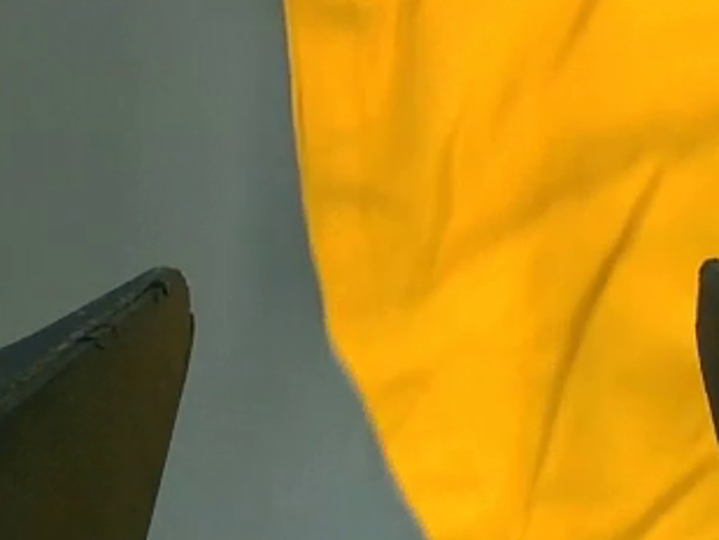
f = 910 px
- From this vantage point, how far off is the surface at x=564, y=513?
- roughly 28.7 cm
- From this vantage point, how far off is the surface at x=268, y=161?
- roughly 30.3 cm
- From this vantage point, how far off is the surface at x=627, y=215?
- roughly 28.1 cm
